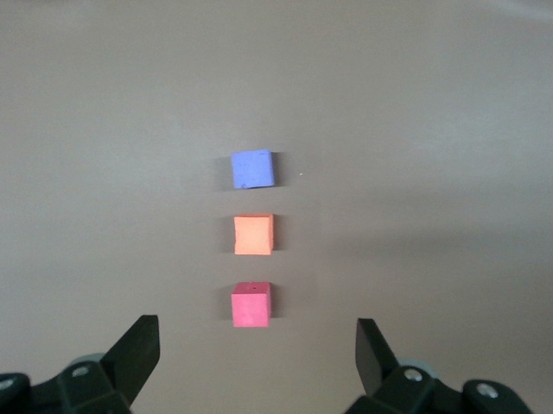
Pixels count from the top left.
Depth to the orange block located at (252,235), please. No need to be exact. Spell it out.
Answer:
Five hundred fifty millimetres.
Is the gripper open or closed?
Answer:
The gripper is open, with its two fingers spread wide apart.
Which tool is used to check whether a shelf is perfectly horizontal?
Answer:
A spirit level
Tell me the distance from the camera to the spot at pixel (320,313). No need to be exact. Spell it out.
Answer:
Six hundred eighteen millimetres.
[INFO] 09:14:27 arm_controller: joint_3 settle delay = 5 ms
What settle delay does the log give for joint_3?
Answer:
The settle delay for joint_3 is 5 ms.
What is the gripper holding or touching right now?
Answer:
The gripper isn't holding or touching anything.
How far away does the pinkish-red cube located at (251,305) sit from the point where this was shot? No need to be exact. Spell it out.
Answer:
Five hundred sixty-six millimetres.
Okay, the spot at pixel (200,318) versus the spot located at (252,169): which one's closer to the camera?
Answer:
The spot located at (252,169).
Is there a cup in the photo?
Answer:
No, there is no cup in the photo.
